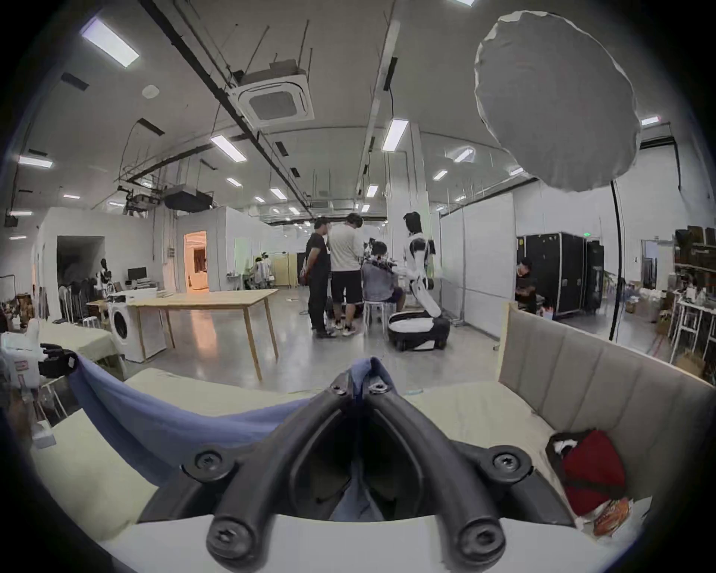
I need to know which is nearer the camera, point column 509, row 382 or point column 485, row 141. Answer: point column 509, row 382
I need to know which is nearer the camera, point column 393, row 234 or point column 437, row 273. Answer: point column 437, row 273
I need to know which is nearer the camera, point column 452, row 308 or point column 495, row 246. Answer: point column 495, row 246
Estimate how far point column 509, row 382 lies from point column 452, row 308 in the physical scene. Answer: 2.73 m
Camera distance of point column 472, row 219? Answer: 2.61 m
How far apart, point to point, are point column 495, row 246 and point column 472, row 219? Answer: 0.60 m
